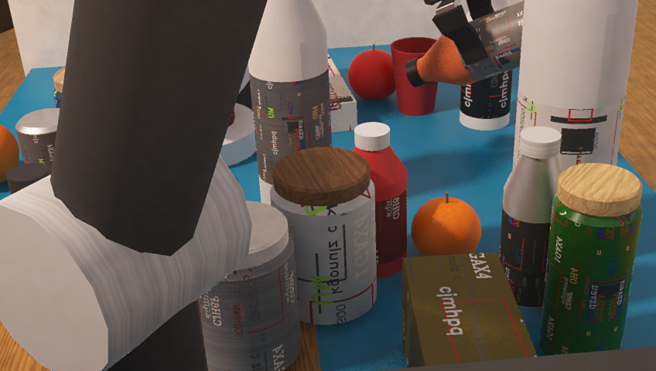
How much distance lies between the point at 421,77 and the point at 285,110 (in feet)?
0.587

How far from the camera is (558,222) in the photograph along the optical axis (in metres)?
0.578

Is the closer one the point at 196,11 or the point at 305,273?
the point at 196,11

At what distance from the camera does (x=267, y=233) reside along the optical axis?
1.940 ft

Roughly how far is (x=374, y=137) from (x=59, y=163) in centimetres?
35.4

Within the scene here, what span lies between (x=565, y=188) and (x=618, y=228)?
0.043 metres

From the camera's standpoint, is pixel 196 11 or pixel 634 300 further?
pixel 634 300

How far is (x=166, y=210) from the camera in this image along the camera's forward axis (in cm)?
38.1

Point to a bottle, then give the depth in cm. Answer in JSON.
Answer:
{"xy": [530, 217], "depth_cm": 63.3}

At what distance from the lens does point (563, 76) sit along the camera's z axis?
659 mm

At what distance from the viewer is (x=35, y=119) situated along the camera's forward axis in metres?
0.751

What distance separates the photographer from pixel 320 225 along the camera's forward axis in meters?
0.632

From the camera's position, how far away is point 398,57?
1.020 meters

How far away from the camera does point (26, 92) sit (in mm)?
1188

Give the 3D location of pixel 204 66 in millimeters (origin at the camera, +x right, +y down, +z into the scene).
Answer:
(-48, -47, 327)

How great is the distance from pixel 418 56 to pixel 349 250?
1.392ft

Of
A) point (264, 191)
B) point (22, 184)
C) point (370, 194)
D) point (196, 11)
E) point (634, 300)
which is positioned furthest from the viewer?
point (264, 191)

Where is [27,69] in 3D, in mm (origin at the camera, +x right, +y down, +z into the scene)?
(-462, -178, 1278)
